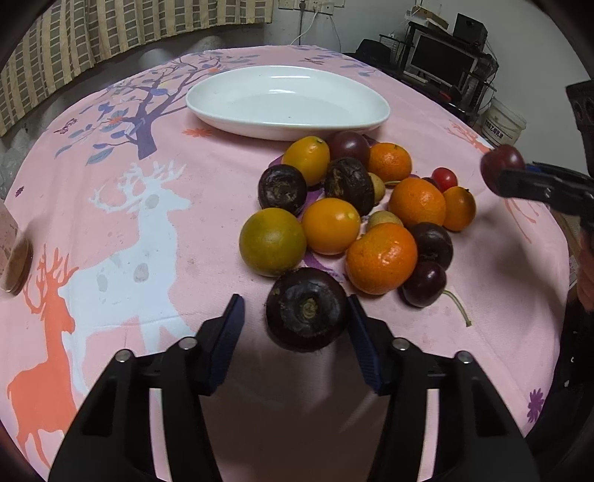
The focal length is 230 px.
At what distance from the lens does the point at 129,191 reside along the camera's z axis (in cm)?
16.5

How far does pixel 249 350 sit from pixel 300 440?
0.057m

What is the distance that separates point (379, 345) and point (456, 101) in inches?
48.68

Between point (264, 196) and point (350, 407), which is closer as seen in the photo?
point (350, 407)

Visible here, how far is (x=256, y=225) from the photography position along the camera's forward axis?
117 millimetres

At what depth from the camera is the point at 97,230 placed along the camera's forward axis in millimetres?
139

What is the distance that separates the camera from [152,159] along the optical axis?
0.188 metres

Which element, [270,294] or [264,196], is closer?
[270,294]

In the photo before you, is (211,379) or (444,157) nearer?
(211,379)

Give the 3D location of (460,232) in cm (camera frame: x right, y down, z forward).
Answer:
(15.3, -1.1, 16.9)

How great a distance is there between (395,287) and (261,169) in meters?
0.140

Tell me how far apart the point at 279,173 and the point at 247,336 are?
10.4 cm

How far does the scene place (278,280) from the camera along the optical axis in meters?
0.117

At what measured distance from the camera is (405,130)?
0.873 ft

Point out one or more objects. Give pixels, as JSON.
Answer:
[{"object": "empty white plate", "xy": [238, 119]}, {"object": "monitor", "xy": [442, 63]}, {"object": "plum", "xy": [501, 161]}, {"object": "white bucket", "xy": [503, 124]}]

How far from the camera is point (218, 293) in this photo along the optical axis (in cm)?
12.6

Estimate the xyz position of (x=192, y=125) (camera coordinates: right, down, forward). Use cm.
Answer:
(-12.0, -14.0, 22.4)

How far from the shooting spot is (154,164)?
18.4 cm
